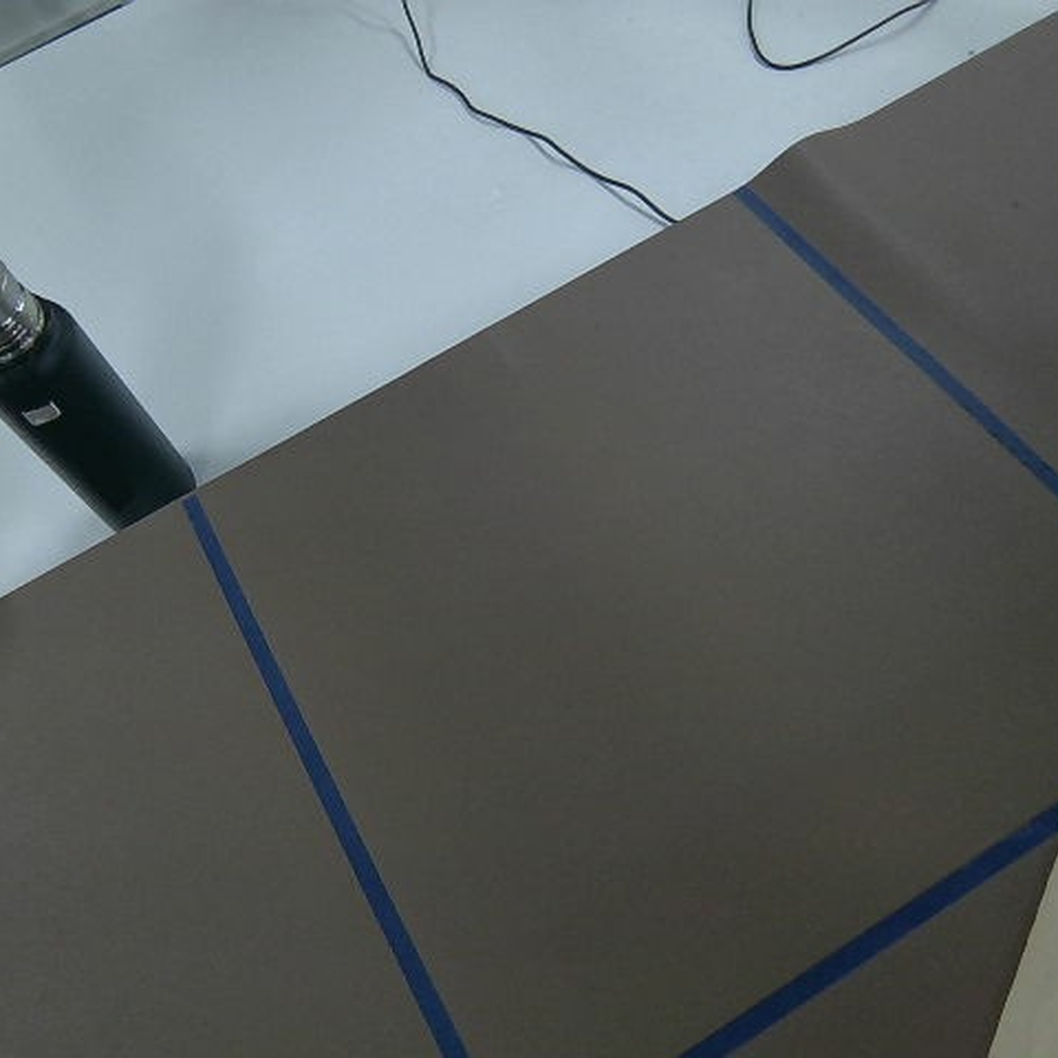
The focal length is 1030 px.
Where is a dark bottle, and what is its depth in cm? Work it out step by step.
Position in the image: (27, 353)
Endpoints: (15, 432), (96, 350)
Span in the image = sqrt((96 - 15)**2 + (432 - 350)**2) = 115 px
Real span ~ 6.6 cm
Depth = focal length * real span / span in the image = 1030 * 6.6 / 115 = 59.1 cm
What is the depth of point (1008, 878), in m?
0.448
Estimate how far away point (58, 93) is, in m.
1.012
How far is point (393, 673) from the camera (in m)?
0.542
